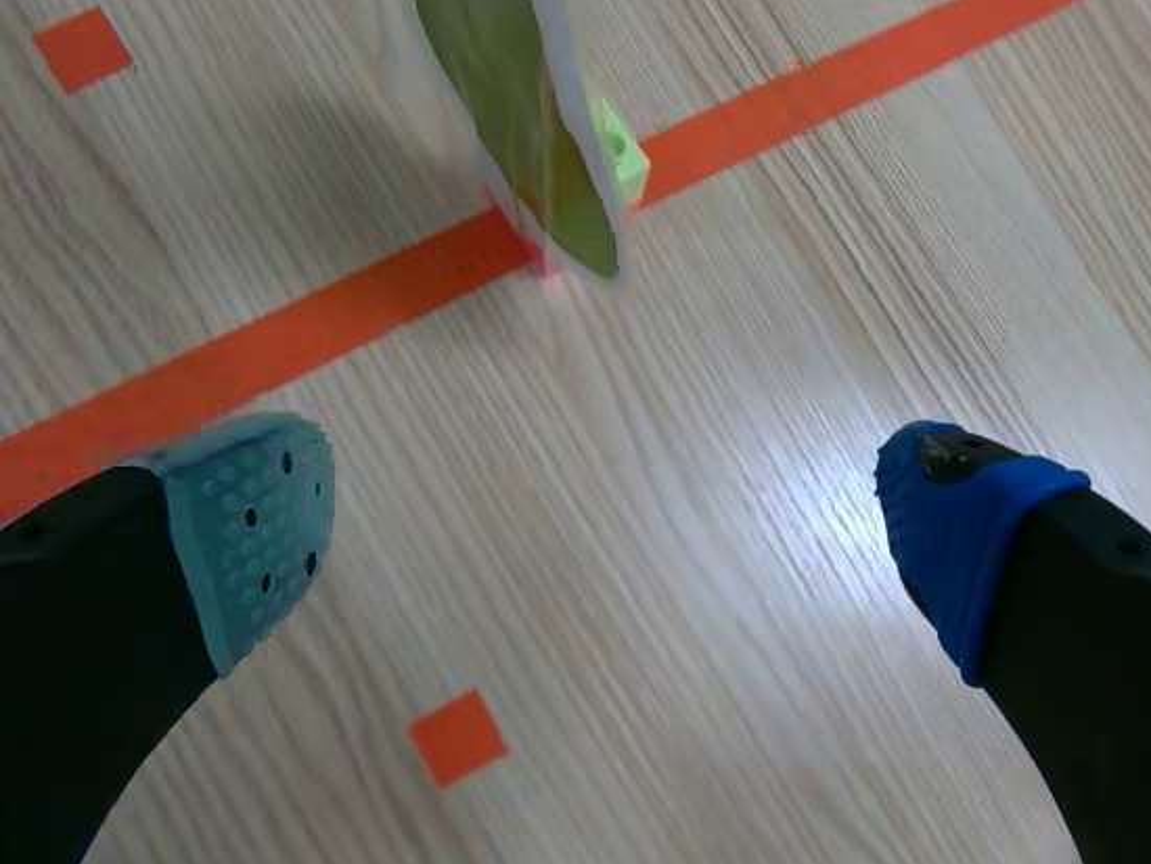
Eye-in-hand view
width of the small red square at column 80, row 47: 2.0 centimetres
